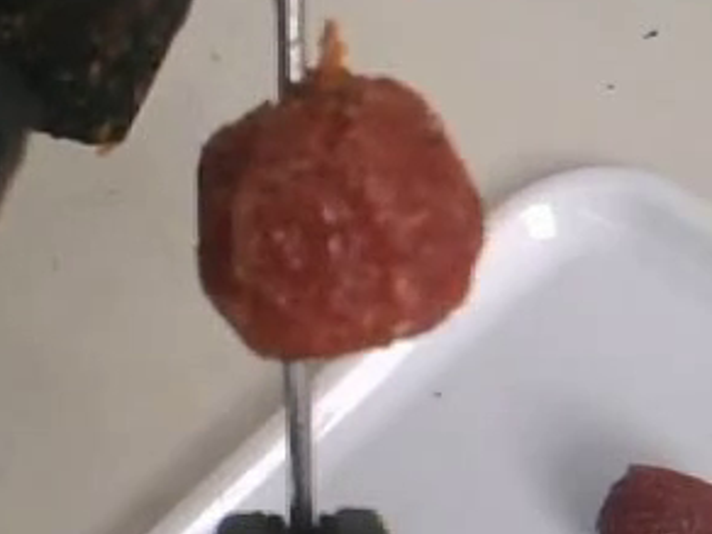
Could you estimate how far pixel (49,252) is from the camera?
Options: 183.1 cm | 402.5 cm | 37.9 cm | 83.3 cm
37.9 cm
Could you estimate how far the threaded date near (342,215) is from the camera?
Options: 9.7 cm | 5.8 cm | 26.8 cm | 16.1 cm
9.7 cm
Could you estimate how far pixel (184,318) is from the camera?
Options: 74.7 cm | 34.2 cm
34.2 cm
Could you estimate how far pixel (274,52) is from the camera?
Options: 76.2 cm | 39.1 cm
39.1 cm
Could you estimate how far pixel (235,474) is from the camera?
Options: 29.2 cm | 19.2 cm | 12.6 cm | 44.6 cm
29.2 cm
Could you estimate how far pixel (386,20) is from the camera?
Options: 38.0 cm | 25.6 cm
38.0 cm
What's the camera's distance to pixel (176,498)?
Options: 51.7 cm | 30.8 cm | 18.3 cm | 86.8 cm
30.8 cm
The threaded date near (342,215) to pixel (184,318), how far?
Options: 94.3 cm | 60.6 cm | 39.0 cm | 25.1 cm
25.1 cm
